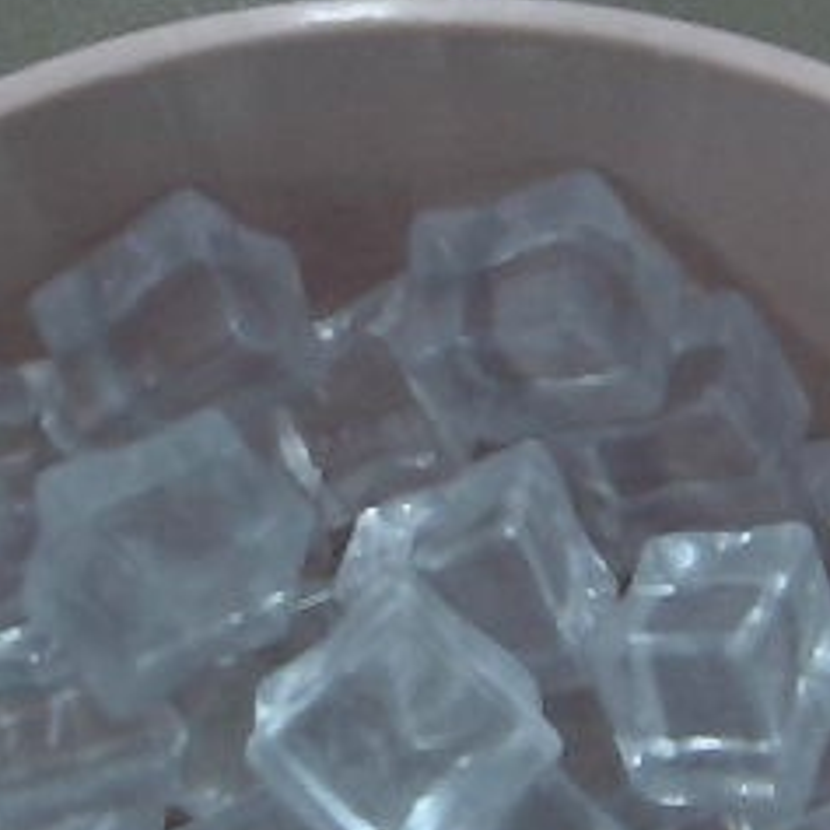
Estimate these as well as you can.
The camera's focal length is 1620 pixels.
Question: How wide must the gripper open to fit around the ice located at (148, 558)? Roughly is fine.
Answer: approx. 3 cm

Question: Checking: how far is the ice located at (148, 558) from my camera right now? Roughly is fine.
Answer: approx. 17 cm

